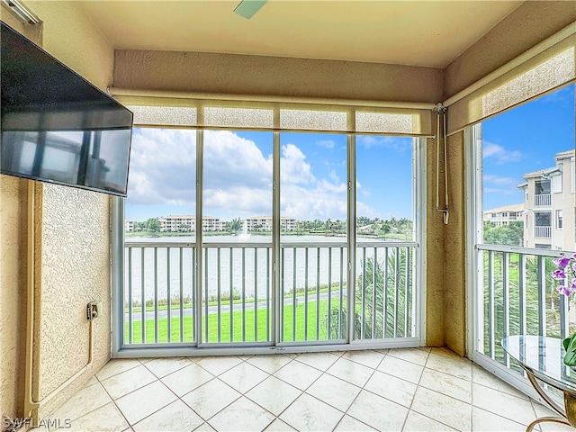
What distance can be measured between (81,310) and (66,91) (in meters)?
1.37

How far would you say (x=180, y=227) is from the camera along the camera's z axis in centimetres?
230

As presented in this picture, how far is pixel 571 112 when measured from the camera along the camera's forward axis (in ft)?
5.09

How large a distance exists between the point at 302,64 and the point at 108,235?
2.12m

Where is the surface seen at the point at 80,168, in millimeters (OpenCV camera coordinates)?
(-1147, -261, 1498)

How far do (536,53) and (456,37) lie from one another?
0.60m

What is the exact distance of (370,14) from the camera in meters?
1.79

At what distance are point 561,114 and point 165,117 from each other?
8.77ft

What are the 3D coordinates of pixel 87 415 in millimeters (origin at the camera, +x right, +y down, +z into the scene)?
(-1158, 1153, 1566)

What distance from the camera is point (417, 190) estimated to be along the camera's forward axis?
247 cm

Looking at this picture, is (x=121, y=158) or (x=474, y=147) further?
(x=474, y=147)

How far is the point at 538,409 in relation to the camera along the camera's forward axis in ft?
5.23

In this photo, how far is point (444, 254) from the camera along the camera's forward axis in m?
2.45

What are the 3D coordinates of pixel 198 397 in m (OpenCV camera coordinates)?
(-0.57, 1.15, 1.72)

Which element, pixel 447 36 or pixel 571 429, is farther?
pixel 447 36

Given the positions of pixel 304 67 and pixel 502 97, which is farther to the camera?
pixel 304 67

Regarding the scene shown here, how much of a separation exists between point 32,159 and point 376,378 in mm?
2386

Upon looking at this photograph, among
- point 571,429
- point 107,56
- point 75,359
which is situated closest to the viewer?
point 571,429

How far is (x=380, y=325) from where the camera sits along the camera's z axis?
253cm

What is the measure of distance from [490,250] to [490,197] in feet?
1.34

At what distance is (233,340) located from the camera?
2.44 meters

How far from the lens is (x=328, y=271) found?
2.55 meters

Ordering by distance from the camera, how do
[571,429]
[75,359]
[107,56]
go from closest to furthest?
[571,429] < [75,359] < [107,56]
